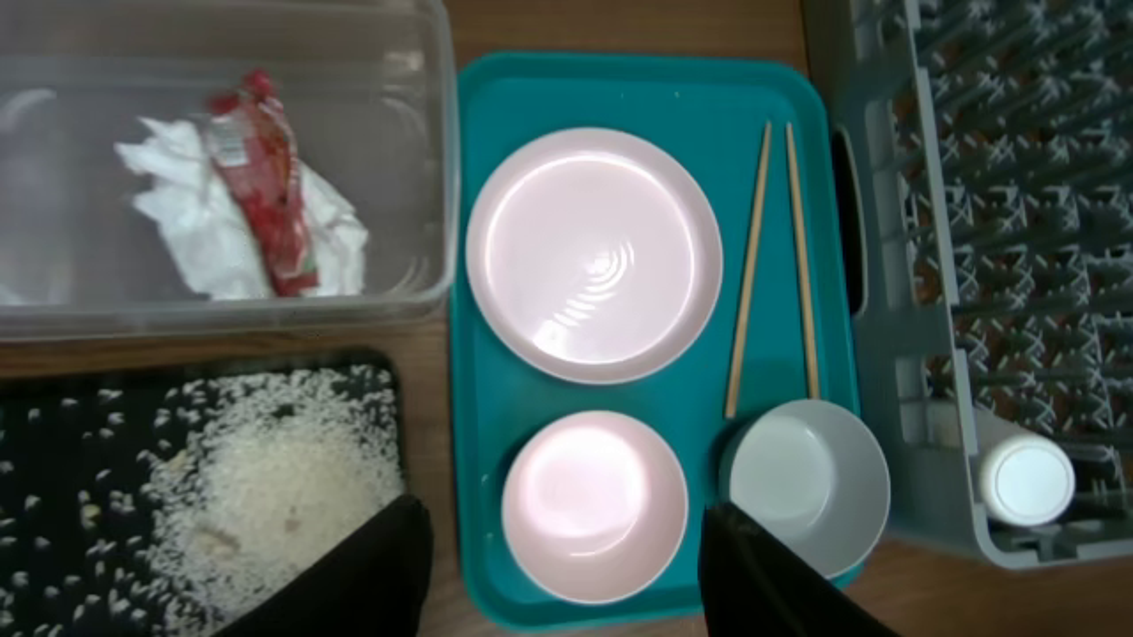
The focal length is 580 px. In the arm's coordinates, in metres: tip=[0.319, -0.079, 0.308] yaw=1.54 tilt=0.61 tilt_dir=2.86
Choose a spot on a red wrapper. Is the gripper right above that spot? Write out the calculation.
Red wrapper: at (268, 184)
Going straight down, the gripper lands at: (485, 425)
Error right in the image ~ -0.143 m
Error up in the image ~ 0.150 m
Image right, in the arm's axes = (cos(yaw), sin(yaw)) = (cos(1.54), sin(1.54)) = (0.031, 1.000)
Image up, in the arm's axes = (-sin(yaw), cos(yaw)) = (-1.000, 0.031)
Move = error right * image right + error up * image up = -0.143 * (0.031, 1.000) + 0.150 * (-1.000, 0.031) = (-0.154, -0.138) m
New position = tip + move = (0.319, -0.079) + (-0.154, -0.138) = (0.165, -0.217) m
Length of the move = sqrt((-0.154)**2 + (-0.138)**2) = 0.207 m
Lined up (within 0.02 m)? 0.207 >= 0.02, so no
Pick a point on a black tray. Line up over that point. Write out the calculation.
Black tray: at (53, 445)
Going straight down, the gripper lands at: (485, 425)
Error right in the image ~ -0.269 m
Error up in the image ~ -0.014 m
Image right, in the arm's axes = (cos(yaw), sin(yaw)) = (cos(1.54), sin(1.54)) = (0.031, 1.000)
Image up, in the arm's axes = (-sin(yaw), cos(yaw)) = (-1.000, 0.031)
Move = error right * image right + error up * image up = -0.269 * (0.031, 1.000) + (-0.014) * (-1.000, 0.031) = (0.006, -0.269) m
New position = tip + move = (0.319, -0.079) + (0.006, -0.269) = (0.325, -0.348) m
Length of the move = sqrt(0.006**2 + (-0.269)**2) = 0.269 m
Lined up already (within 0.02 m)? 0.269 >= 0.02, so no
